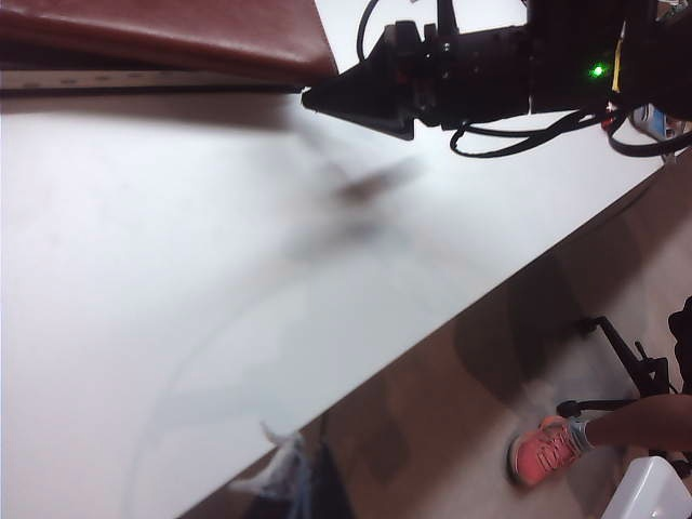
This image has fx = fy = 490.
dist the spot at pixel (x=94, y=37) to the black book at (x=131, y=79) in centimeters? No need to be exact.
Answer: ~4 cm
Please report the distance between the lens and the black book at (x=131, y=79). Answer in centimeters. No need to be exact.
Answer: ~30 cm
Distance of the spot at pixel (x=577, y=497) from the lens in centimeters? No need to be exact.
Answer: ~144 cm
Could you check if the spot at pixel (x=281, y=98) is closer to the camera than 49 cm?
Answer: yes
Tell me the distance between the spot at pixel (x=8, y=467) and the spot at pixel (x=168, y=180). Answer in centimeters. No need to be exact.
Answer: ~17 cm
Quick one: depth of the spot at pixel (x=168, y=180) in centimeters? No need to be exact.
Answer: ~30 cm
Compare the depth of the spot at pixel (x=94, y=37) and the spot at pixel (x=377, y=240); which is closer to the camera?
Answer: the spot at pixel (x=94, y=37)
